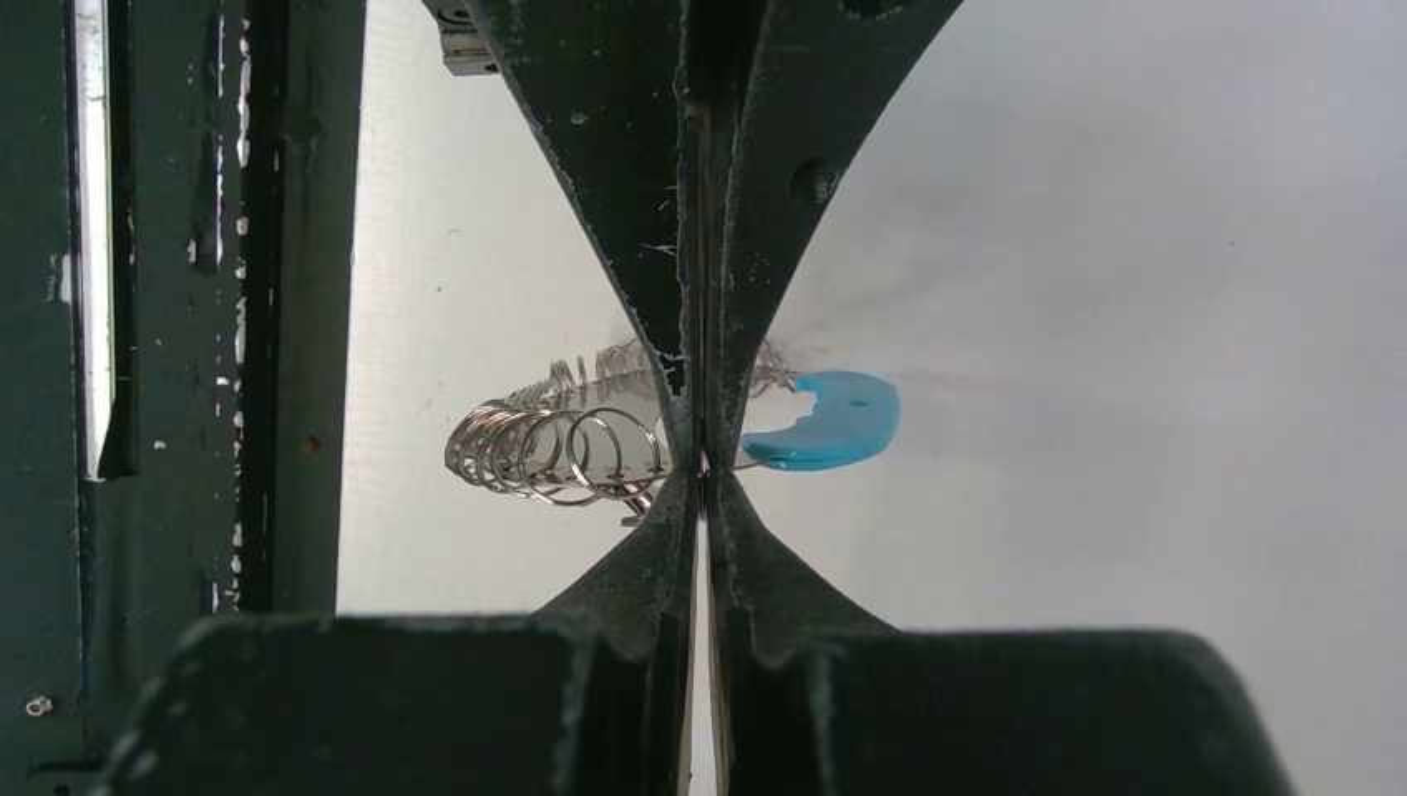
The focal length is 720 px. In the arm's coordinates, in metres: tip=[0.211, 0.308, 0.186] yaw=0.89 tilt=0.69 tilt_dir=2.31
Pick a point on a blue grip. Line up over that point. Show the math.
Blue grip: at (842, 435)
Going straight down, the gripper lands at: (655, 355)
Offset right in the picture ≈ 0.042 m
Offset up in the picture ≈ -0.001 m
Picture right, in the arm's axes = (cos(yaw), sin(yaw)) = (cos(0.89), sin(0.89)) = (0.629, 0.777)
Picture up, in the arm's axes = (-sin(yaw), cos(yaw)) = (-0.777, 0.629)
Move = offset right × picture right + offset up × picture up = 0.042 × (0.629, 0.777) + (-0.001) × (-0.777, 0.629) = (0.027, 0.032) m
Goal = tip + move = (0.211, 0.308) + (0.027, 0.032) = (0.238, 0.340) m
Distance to move = √(0.027² + 0.032²) = 0.042 m
Lined up before the move (within 0.02 m)? 0.042 ≥ 0.02, so no
